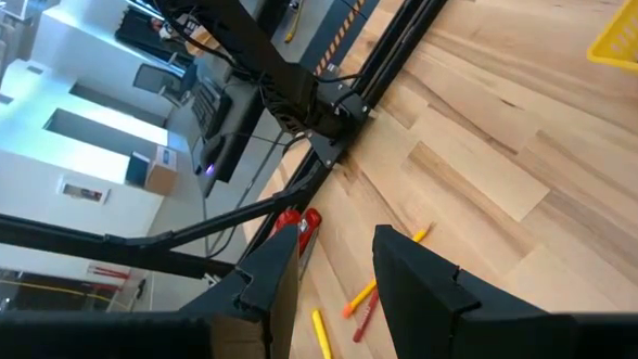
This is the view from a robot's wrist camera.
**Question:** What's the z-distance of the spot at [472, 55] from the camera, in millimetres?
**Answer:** Roughly 457 millimetres.

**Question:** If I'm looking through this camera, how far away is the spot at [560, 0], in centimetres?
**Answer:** About 38.4 centimetres from the camera.

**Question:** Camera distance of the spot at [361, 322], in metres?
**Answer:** Roughly 0.456 metres.

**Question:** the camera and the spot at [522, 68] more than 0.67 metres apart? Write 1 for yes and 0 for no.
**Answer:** 0

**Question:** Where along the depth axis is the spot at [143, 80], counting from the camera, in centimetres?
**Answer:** Approximately 439.8 centimetres.

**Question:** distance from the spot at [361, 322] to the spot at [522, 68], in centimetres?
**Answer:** Best guess: 35.7 centimetres.

